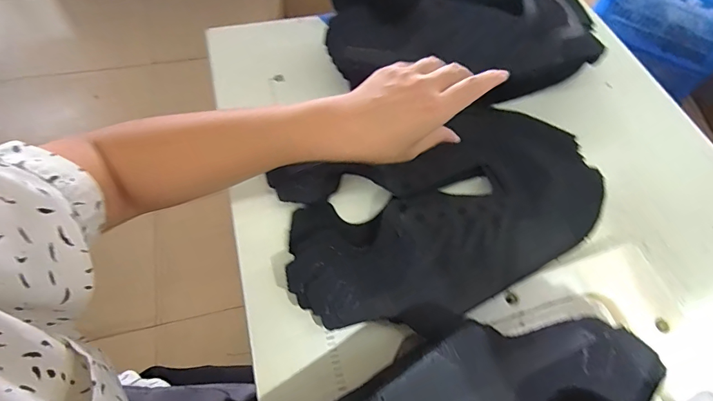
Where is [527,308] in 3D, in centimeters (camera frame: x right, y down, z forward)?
(14.5, 9.1, 35.3)

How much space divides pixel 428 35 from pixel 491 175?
0.170 m

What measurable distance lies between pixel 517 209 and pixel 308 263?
0.202m

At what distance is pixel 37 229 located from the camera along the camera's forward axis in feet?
0.814

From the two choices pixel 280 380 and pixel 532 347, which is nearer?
pixel 532 347

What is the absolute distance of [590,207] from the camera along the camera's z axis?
0.416 meters

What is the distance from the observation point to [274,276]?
14.57 inches

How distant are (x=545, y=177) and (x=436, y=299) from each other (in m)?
0.177

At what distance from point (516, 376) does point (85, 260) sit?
0.925 feet

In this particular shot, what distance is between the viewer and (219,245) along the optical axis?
1033mm

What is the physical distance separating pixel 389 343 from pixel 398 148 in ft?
0.523

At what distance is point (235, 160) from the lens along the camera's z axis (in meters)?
0.324

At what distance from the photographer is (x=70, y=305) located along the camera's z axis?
27.1 cm

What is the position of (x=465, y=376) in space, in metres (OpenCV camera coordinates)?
(0.068, 0.109, 0.259)

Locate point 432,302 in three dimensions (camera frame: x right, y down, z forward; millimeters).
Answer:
(63, 85, 349)

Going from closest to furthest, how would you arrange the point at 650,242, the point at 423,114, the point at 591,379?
1. the point at 591,379
2. the point at 423,114
3. the point at 650,242

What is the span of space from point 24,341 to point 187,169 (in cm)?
15.1

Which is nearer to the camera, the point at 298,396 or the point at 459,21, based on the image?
the point at 298,396

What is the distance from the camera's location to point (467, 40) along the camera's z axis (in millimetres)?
446

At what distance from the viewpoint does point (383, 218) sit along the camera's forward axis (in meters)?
0.391

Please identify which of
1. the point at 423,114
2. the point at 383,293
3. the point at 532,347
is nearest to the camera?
the point at 532,347

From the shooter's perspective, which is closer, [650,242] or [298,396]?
[298,396]

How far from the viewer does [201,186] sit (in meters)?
0.347
